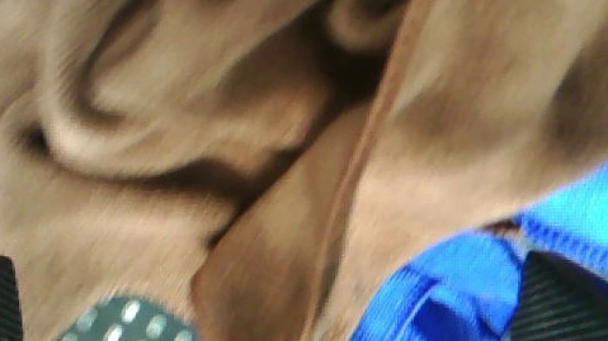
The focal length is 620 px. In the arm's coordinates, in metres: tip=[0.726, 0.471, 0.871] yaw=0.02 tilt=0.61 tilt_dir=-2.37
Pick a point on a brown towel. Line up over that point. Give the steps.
Brown towel: pixel (244, 74)
Spot straight below the gripper: (294, 251)
Error right in the image ≈ -0.023 m
Error up in the image ≈ 0.024 m
Image right, in the arm's axes = (cos(yaw), sin(yaw)) = (cos(0.02), sin(0.02)) = (1.000, 0.020)
Image up, in the arm's axes = (-sin(yaw), cos(yaw)) = (-0.020, 1.000)
Move = error right × image right + error up × image up = -0.023 × (1.000, 0.020) + 0.024 × (-0.020, 1.000) = (-0.023, 0.024) m
New position = tip + move = (0.726, 0.471) + (-0.023, 0.024) = (0.703, 0.495) m
Length of the move = √((-0.023)² + 0.024²) = 0.033 m
Lined up before moving (within 0.02 m)? 0.033 ≥ 0.02, so no
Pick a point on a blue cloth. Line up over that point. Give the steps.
Blue cloth: pixel (576, 227)
Spot straight below the gripper: (294, 251)
Error right in the image ≈ 0.056 m
Error up in the image ≈ -0.024 m, after correcting for the viewing angle (in raw pixels, the point is above the landing spot)
Image right, in the arm's axes = (cos(yaw), sin(yaw)) = (cos(0.02), sin(0.02)) = (1.000, 0.020)
Image up, in the arm's axes = (-sin(yaw), cos(yaw)) = (-0.020, 1.000)
Move = error right × image right + error up × image up = 0.056 × (1.000, 0.020) + (-0.024) × (-0.020, 1.000) = (0.056, -0.023) m
New position = tip + move = (0.726, 0.471) + (0.056, -0.023) = (0.782, 0.448) m
Length of the move = √(0.056² + (-0.023)²) = 0.061 m
Lined up before moving (within 0.02 m)? 0.061 ≥ 0.02, so no
